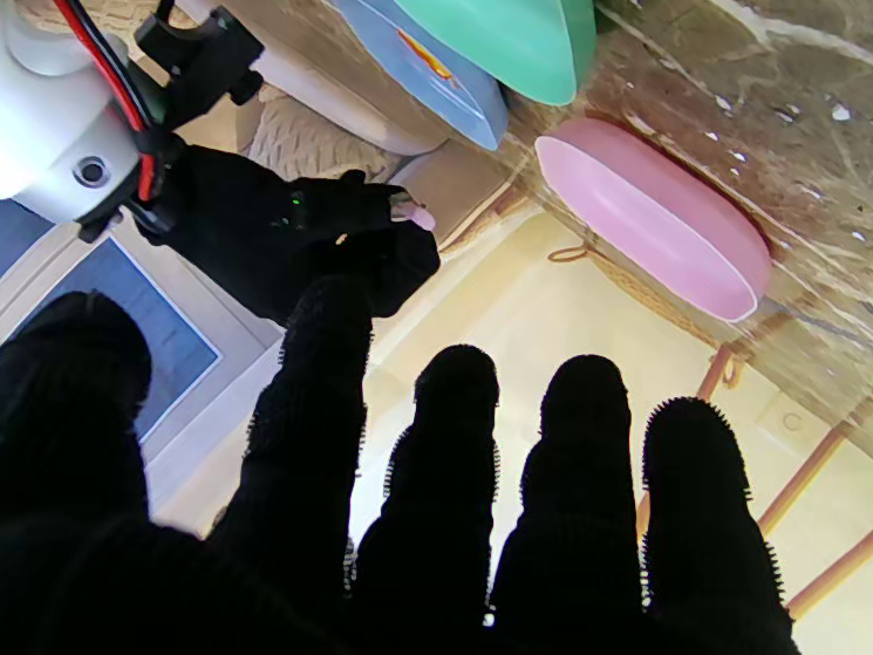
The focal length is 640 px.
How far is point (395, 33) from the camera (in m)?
0.393
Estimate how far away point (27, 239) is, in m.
0.768
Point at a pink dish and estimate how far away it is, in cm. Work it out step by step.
Location: (662, 199)
Endpoints: (552, 132), (762, 293)
Apparent span = √((762 - 552)² + (293 - 132)²) = 265 px
Real span ≈ 11.4 cm
Distance from the camera = focal length · real span / apparent span = 640 · 11.4 / 265 = 27.5 cm
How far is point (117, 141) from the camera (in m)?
0.247
